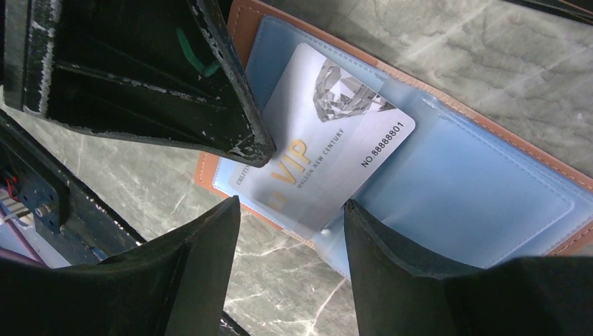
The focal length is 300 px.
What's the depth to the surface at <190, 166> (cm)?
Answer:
Somewhere near 19.8 centimetres.
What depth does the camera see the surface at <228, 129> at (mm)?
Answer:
Approximately 120 millimetres.
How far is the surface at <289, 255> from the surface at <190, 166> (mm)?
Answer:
Around 86 millimetres.
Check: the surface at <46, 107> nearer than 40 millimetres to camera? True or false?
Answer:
False
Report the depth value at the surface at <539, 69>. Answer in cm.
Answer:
It's roughly 10.2 centimetres from the lens.
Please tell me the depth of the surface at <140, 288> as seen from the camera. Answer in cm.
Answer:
Roughly 5.9 centimetres.
